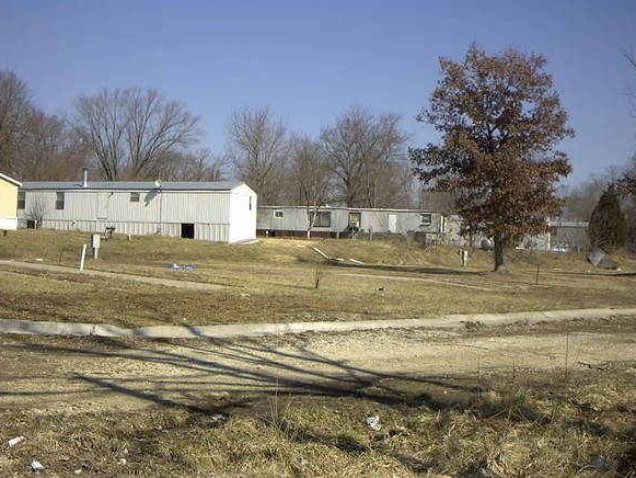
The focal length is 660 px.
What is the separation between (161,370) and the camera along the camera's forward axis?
717cm

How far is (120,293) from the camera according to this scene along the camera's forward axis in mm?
13482

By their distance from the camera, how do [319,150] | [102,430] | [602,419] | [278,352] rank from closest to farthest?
1. [102,430]
2. [602,419]
3. [278,352]
4. [319,150]

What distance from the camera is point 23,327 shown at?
30.3 ft

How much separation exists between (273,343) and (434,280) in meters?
15.3

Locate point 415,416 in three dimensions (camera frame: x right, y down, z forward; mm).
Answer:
(837, 1518, 5624)

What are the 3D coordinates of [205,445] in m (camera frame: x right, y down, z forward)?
(-0.79, 1.45, 4.63)

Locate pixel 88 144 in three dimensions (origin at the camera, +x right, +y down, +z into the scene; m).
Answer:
(-8.55, -3.52, 24.50)

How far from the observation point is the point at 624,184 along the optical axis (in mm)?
7260

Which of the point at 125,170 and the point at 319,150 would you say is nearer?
the point at 125,170

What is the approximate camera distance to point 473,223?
27945mm

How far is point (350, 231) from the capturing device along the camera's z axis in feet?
184

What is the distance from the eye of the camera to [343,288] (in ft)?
59.0

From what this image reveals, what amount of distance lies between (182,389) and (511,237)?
23.6 m

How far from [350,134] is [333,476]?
63.8 meters

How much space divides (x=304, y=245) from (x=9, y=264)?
83.9ft

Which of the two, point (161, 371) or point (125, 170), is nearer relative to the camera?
point (161, 371)

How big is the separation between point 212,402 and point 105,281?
34.7 ft

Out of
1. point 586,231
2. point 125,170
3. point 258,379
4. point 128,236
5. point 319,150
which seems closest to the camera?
point 258,379

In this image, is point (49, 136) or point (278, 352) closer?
point (278, 352)

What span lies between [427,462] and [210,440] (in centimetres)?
157

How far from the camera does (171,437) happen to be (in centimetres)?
483

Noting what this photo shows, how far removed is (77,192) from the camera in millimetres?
40853
